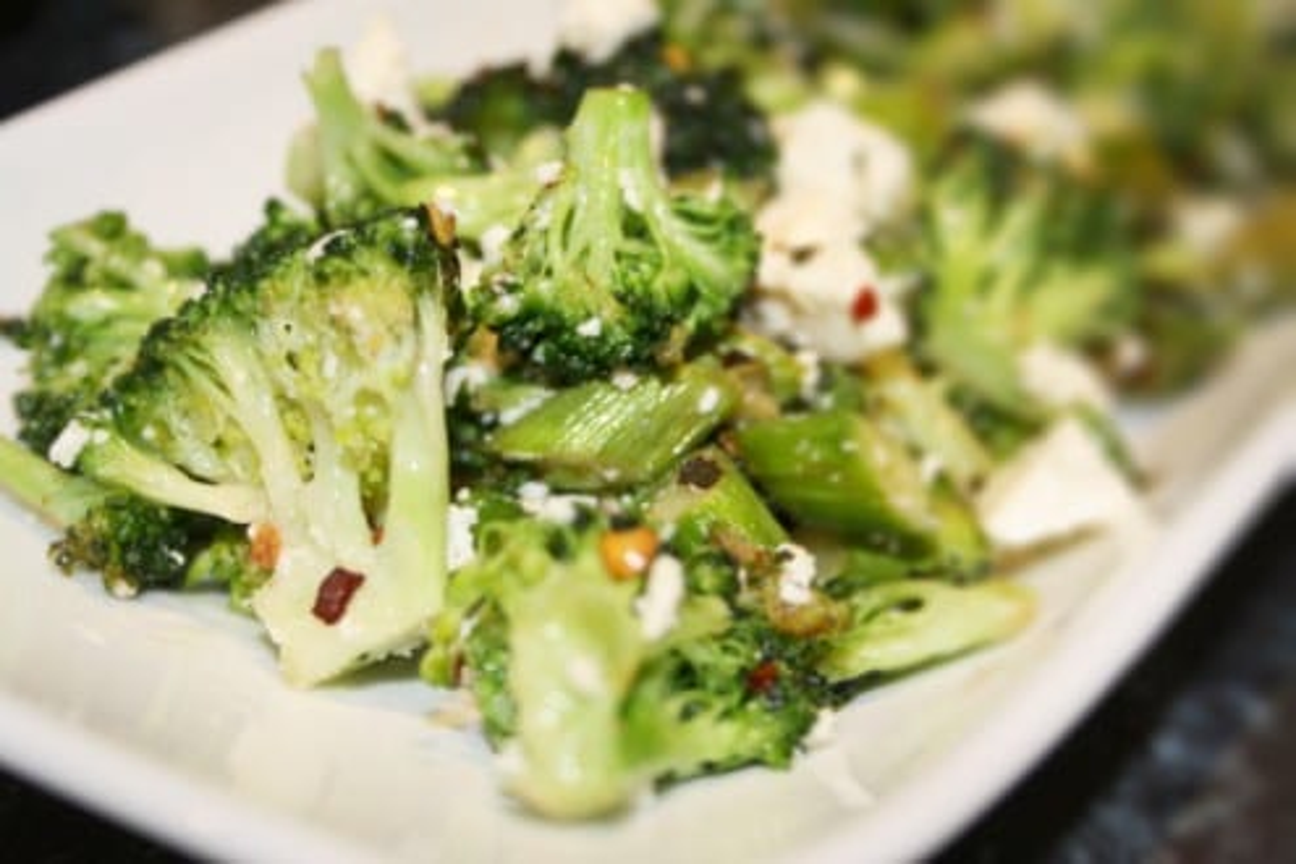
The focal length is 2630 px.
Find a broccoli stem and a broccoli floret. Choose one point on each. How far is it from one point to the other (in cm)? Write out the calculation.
Broccoli stem: pixel (619, 428), depth ≈ 31.7 cm
Broccoli floret: pixel (307, 433), depth ≈ 30.5 cm
Difference in the image plane ≈ 3.6 cm
Depth difference = 31.7 - 30.5 = 1.2 cm
Distance = sqrt(difference in the image plane^2 + depth difference^2) = sqrt(3.6^2 + 1.2^2) = 3.8 cm
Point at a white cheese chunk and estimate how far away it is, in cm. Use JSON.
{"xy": [1053, 490], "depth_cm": 37.1}
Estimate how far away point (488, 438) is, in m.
0.32
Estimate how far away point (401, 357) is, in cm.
29.8
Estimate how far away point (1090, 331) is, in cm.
45.1
